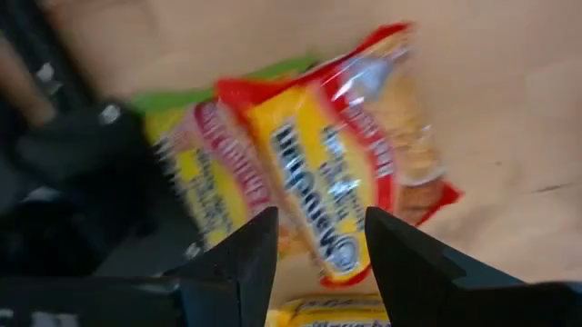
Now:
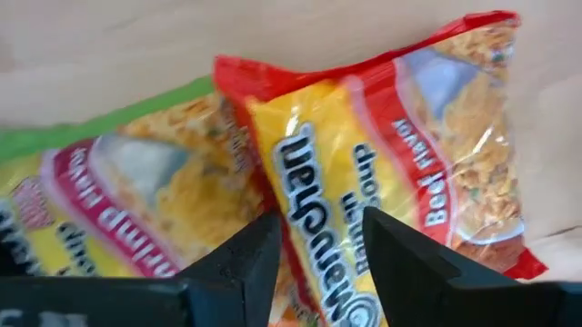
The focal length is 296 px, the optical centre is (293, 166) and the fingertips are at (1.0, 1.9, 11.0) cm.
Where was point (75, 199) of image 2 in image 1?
[206, 133]
